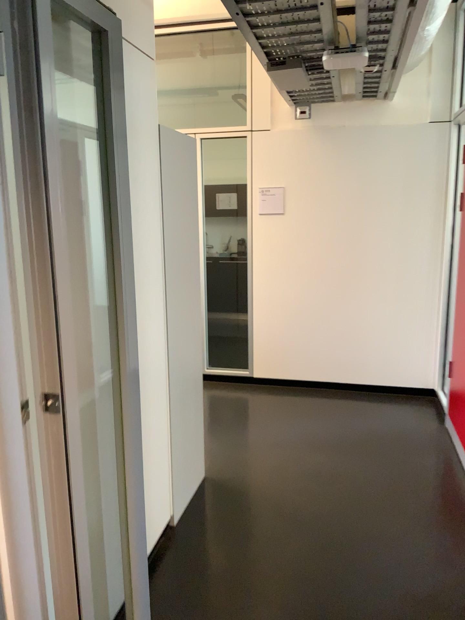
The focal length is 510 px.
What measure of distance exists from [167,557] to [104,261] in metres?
1.39

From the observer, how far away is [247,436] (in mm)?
3518

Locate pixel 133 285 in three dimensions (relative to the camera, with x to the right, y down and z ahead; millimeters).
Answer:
(-325, -58, 1703)

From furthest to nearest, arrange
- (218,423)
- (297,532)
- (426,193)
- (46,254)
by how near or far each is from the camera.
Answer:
(426,193) > (218,423) > (297,532) > (46,254)

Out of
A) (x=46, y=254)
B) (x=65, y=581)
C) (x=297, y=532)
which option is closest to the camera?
(x=46, y=254)

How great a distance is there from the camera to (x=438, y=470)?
3.05 m

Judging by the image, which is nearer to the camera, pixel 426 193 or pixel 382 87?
pixel 382 87

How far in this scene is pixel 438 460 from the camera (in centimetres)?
318

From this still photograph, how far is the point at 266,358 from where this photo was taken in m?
4.53

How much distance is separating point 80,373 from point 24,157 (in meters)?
0.73

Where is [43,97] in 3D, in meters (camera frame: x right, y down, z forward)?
(-0.44, -0.48, 1.21)

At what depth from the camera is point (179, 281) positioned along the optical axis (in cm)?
255

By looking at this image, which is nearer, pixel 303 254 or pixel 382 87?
pixel 382 87

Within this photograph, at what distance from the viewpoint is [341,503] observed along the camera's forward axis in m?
2.69

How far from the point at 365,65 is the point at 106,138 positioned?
5.59 feet

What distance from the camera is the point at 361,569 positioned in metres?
2.21

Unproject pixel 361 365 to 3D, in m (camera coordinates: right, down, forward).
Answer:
(1.09, 0.53, 4.36)

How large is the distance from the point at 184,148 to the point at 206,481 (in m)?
1.83

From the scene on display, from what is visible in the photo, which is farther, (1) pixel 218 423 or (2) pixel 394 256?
(2) pixel 394 256

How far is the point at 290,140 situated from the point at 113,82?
2.78m

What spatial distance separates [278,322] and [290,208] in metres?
0.97

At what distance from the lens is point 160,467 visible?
2291 mm

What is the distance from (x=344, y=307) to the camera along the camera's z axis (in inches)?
169
